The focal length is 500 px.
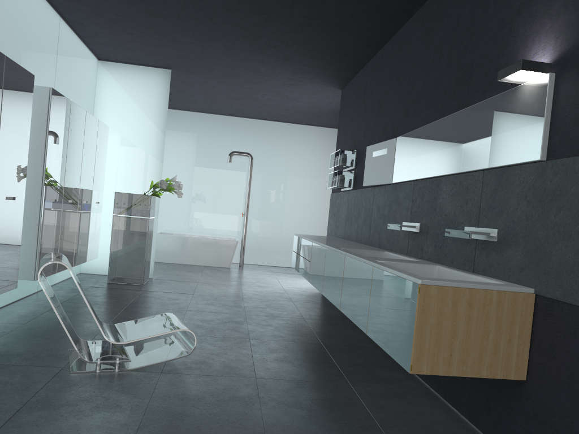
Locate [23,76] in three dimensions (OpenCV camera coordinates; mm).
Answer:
(-2602, -1487, 4903)

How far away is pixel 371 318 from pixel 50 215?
4.21 m

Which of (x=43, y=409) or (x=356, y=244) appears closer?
(x=43, y=409)

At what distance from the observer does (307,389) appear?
4038 millimetres

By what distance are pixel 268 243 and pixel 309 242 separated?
20.6ft

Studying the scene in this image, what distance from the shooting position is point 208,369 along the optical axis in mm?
4297

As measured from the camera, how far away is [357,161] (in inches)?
303

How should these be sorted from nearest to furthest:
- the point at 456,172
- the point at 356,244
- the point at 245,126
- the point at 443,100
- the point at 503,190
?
the point at 503,190 < the point at 456,172 < the point at 443,100 < the point at 356,244 < the point at 245,126

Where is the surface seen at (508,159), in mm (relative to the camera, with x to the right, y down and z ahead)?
(1484, -468, 3405)

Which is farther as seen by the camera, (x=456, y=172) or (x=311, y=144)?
(x=311, y=144)

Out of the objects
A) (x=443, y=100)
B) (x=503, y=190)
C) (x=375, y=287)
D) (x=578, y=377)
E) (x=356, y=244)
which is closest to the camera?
(x=578, y=377)

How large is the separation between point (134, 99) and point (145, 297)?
3.73 m

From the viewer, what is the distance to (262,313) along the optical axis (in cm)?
688

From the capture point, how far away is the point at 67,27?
7.13m

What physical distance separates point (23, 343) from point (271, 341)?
2.41m

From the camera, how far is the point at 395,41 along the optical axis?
6.30 metres

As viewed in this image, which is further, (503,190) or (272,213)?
(272,213)

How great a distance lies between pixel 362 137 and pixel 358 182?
67 centimetres

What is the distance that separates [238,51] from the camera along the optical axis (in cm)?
762

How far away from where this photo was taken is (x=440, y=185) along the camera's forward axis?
4512 millimetres

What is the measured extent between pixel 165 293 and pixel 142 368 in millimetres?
3689

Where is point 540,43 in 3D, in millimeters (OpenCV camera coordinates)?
(1612, -1188, 3223)

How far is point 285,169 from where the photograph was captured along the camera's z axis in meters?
13.1
